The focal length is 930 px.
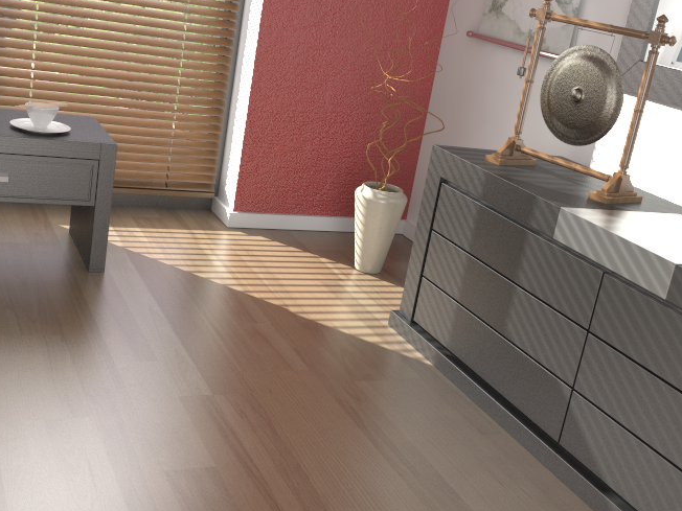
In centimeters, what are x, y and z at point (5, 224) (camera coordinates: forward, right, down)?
(331, -118, -11)

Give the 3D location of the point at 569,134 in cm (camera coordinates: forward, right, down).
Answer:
(258, 64, -34)

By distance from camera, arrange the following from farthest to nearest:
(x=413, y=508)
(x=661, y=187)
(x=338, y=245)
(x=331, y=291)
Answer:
1. (x=338, y=245)
2. (x=331, y=291)
3. (x=661, y=187)
4. (x=413, y=508)

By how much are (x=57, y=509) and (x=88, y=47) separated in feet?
7.16

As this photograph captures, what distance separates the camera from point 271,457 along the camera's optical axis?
210 centimetres

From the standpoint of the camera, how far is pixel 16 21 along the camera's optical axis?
3343mm

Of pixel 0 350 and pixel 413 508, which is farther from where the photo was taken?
pixel 0 350

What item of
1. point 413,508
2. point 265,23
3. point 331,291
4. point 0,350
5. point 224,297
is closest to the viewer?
point 413,508

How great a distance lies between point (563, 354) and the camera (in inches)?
88.5

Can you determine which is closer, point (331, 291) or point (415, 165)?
point (331, 291)

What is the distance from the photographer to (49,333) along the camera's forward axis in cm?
252

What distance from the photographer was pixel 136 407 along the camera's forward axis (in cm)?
222

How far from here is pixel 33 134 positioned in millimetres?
2839

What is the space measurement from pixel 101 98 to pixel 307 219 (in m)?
0.94

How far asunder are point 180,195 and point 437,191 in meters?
1.37

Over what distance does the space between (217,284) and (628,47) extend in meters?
1.51

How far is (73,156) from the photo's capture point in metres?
2.85

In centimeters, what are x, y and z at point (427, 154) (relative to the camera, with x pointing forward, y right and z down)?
(393, 37, -43)

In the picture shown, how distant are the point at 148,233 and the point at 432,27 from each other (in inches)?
56.3

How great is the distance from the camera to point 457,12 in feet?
12.3

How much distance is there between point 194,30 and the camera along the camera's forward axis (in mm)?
3590

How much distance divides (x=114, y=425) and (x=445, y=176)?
1207 millimetres

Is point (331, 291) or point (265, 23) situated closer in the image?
point (331, 291)
